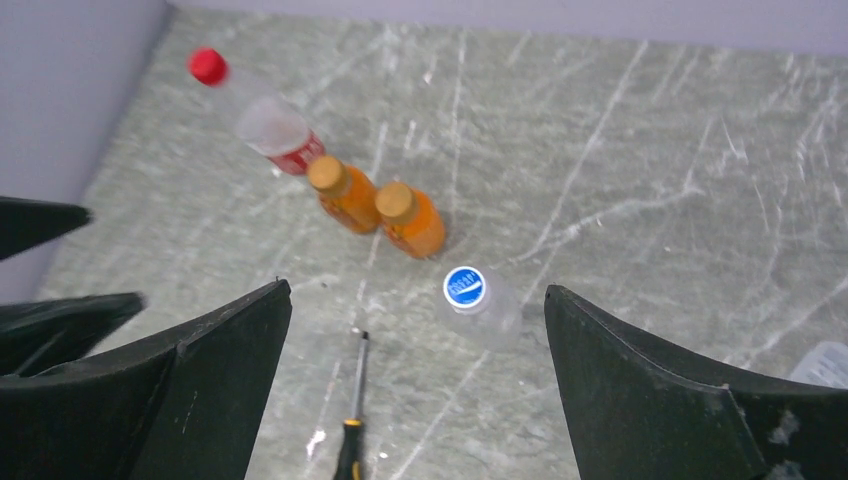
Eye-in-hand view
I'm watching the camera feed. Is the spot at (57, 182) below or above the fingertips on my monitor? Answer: In the image, the spot at (57, 182) is above the fingertips.
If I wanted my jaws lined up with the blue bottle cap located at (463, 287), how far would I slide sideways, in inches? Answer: Something like 1.1 inches right.
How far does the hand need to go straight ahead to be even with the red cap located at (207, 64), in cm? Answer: Approximately 29.0 centimetres.
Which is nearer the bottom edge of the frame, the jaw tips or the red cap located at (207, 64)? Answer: The jaw tips are nearer the bottom of the frame than the red cap located at (207, 64).
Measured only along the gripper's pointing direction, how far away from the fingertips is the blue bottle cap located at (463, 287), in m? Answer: Close to 0.084 metres.
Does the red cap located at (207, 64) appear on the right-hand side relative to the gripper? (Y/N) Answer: N
